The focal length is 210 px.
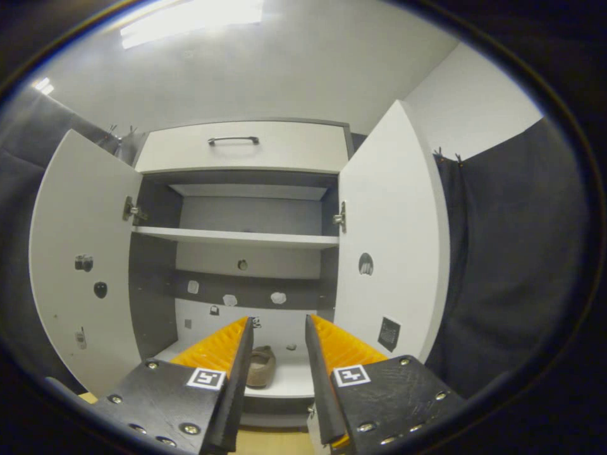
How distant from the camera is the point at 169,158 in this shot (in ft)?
1.23

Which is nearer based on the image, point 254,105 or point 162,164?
point 162,164

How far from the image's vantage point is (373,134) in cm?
25.2

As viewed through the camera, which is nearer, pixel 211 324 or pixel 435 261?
pixel 435 261

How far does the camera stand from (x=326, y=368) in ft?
0.25

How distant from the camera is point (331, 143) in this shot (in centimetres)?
44.0

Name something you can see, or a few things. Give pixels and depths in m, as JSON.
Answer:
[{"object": "dark handle", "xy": [232, 139], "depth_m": 0.405}]

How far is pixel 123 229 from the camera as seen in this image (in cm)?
31.1

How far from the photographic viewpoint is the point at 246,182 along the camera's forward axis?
1.567 ft

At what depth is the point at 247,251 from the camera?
636 mm

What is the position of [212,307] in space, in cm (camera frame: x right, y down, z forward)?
(-29.6, 30.6, 58.1)

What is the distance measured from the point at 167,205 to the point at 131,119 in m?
2.06

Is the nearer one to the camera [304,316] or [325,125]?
[325,125]

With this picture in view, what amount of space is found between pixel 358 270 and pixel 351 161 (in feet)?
0.70

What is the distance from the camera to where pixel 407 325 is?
0.15 meters

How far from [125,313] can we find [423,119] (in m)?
2.30

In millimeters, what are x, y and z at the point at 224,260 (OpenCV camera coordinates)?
(-258, 122, 620)

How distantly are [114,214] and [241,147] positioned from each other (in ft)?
1.06
